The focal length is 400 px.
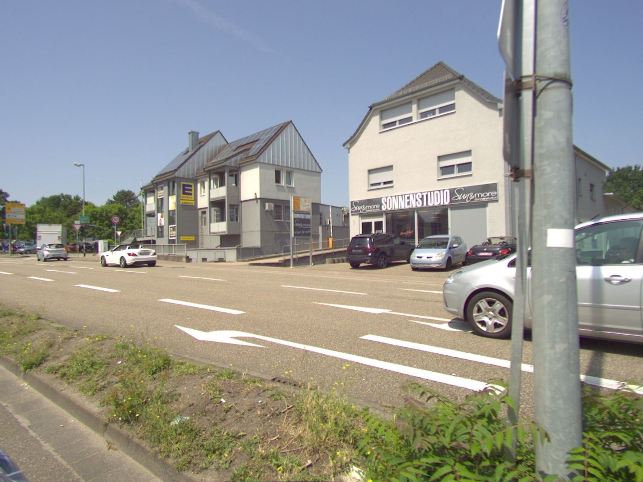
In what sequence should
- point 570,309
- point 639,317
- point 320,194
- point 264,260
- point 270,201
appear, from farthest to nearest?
1. point 320,194
2. point 270,201
3. point 264,260
4. point 570,309
5. point 639,317

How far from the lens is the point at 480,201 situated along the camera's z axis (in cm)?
2098

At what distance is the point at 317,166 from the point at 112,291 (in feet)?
97.6

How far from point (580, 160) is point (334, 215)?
80.6 ft

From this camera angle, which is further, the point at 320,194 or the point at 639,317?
the point at 320,194

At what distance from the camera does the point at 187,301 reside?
9.17m

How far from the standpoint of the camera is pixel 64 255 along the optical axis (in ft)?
103

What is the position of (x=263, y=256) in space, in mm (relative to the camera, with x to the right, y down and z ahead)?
(-5038, 1250, 34078)

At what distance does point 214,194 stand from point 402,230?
1757cm

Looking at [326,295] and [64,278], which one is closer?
[326,295]

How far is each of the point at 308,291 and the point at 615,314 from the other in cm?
715

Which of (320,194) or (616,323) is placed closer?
(616,323)

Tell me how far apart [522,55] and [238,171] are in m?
35.6

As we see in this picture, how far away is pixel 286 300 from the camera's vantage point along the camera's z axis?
899cm

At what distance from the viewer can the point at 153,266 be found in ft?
71.8

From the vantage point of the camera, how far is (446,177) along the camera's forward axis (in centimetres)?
2232

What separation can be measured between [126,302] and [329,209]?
1511 inches

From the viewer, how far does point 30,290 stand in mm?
11992

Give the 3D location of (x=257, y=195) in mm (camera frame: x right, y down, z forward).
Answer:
(-5474, -3746, 34023)

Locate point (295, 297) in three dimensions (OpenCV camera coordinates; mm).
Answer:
(-635, 1321, 9637)

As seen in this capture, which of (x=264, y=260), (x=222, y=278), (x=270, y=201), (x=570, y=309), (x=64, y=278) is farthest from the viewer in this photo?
(x=270, y=201)

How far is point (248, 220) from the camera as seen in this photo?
115ft

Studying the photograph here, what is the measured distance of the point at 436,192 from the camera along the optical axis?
22.6m
